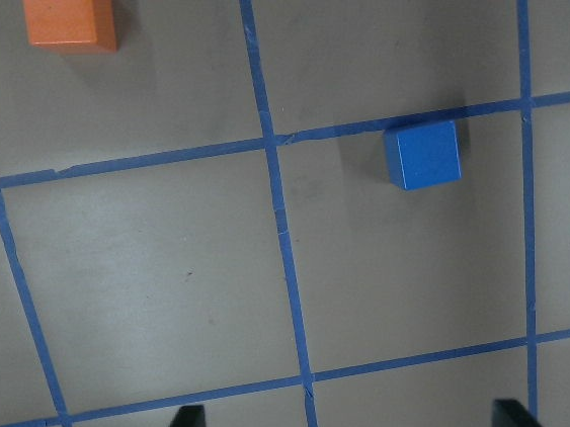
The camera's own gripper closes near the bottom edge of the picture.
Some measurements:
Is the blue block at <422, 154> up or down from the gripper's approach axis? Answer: You'd move up.
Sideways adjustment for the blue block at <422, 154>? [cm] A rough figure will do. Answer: Close to 8cm to the right.
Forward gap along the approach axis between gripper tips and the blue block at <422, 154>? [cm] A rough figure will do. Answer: About 23cm along the axis.
